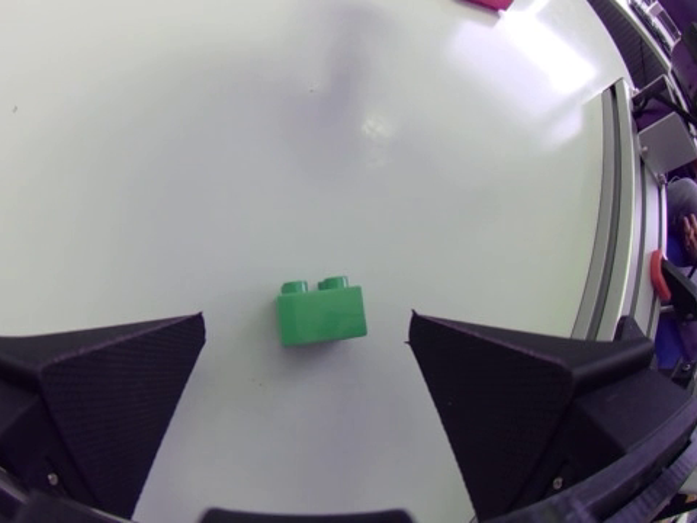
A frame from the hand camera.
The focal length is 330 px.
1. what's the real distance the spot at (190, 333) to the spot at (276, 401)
Roughly 6.1 cm.
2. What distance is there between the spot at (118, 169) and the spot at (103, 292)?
Roughly 6.3 cm.
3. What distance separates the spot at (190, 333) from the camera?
Roughly 9.8 cm.
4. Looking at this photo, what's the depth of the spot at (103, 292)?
Roughly 12.4 cm.
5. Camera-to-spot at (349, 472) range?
Roughly 14.2 cm.
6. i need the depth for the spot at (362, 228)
Roughly 16.0 cm.
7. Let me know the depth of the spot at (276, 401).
Roughly 13.9 cm.
